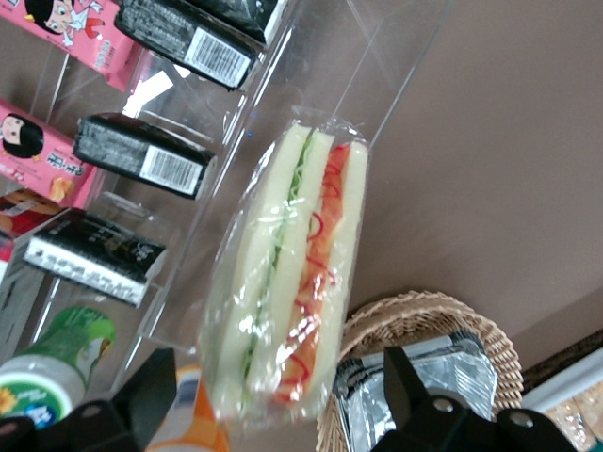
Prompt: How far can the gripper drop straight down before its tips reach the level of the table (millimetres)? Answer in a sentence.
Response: The drop is 236 millimeters.

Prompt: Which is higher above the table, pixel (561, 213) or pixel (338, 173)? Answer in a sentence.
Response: It's pixel (338, 173).

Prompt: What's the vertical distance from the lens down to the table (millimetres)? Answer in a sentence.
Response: It's 366 millimeters up.

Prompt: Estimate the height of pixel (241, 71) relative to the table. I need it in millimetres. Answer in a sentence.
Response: Its height is 144 millimeters.

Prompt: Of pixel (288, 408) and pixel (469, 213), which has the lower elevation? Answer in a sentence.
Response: Pixel (469, 213) is lower.

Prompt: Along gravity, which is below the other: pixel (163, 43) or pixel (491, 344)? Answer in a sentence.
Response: It's pixel (491, 344).

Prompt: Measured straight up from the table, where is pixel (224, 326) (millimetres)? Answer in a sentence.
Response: Its height is 238 millimeters.

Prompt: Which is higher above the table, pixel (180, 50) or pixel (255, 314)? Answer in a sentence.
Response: It's pixel (255, 314).

